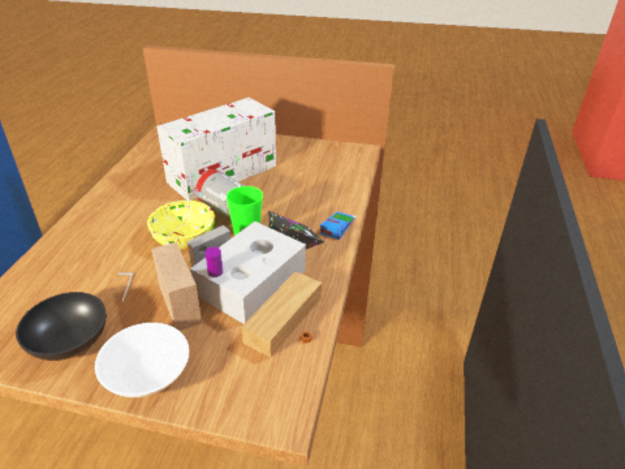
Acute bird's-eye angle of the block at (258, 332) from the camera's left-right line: 59°
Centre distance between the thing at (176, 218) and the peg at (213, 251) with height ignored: 189 millimetres
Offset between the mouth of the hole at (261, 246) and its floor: 23 millimetres
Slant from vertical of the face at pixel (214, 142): 0°
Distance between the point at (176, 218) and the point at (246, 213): 174 millimetres
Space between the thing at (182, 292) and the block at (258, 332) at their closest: 81 millimetres
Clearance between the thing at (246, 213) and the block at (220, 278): 10 millimetres
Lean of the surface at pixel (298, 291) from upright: 90°
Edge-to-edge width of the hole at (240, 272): 34 millimetres
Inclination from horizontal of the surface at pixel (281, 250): 0°
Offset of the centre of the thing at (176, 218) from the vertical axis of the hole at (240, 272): 213 millimetres
